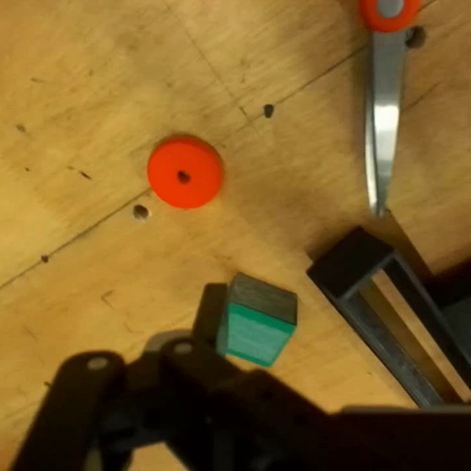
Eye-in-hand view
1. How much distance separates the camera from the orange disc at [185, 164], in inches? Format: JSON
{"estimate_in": 9.2}
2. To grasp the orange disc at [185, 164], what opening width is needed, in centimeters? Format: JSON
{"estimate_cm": 3.7}
